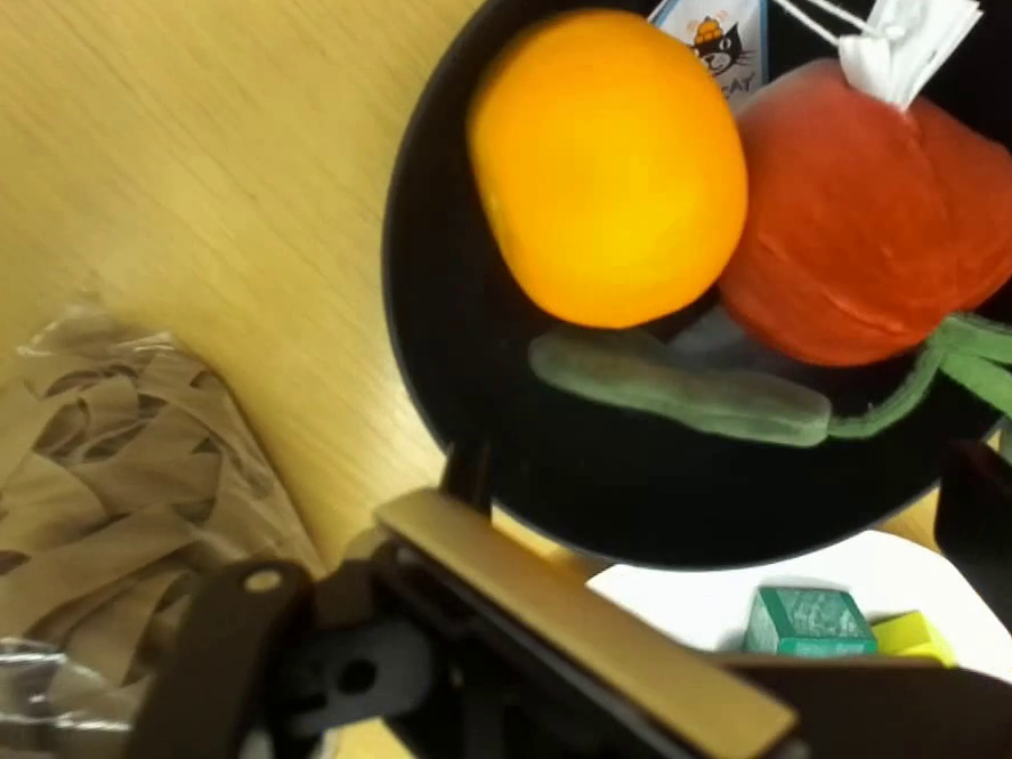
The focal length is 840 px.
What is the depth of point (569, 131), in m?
0.178
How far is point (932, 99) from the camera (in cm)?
22.3
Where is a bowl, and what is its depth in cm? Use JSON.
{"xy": [661, 494], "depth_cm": 25.4}
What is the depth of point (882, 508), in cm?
23.4
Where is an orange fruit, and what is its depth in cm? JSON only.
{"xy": [599, 123], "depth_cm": 17.7}
